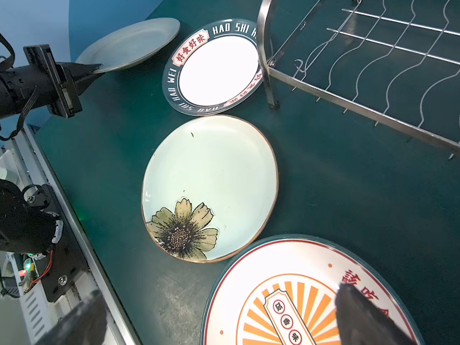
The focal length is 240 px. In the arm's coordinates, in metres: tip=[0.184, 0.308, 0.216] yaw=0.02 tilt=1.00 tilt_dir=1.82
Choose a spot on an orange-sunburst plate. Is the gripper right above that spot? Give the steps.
Orange-sunburst plate: pixel (289, 323)
Going straight down, the gripper lands at: (273, 307)
Gap right in the image ~ 0.015 m
Gap up in the image ~ -0.014 m
Image right, in the arm's axes = (cos(yaw), sin(yaw)) = (cos(0.02), sin(0.02)) = (1.000, 0.020)
Image up, in the arm's axes = (-sin(yaw), cos(yaw)) = (-0.020, 1.000)
Move = gap right * image right + gap up * image up = 0.015 * (1.000, 0.020) + (-0.014) * (-0.020, 1.000) = (0.015, -0.014) m
Goal = tip + move = (0.184, 0.308) + (0.015, -0.014) = (0.199, 0.294) m
Length of the move = sqrt(0.015**2 + (-0.014)**2) = 0.021 m
Lined up (within 0.02 m)? 0.021 >= 0.02, so no
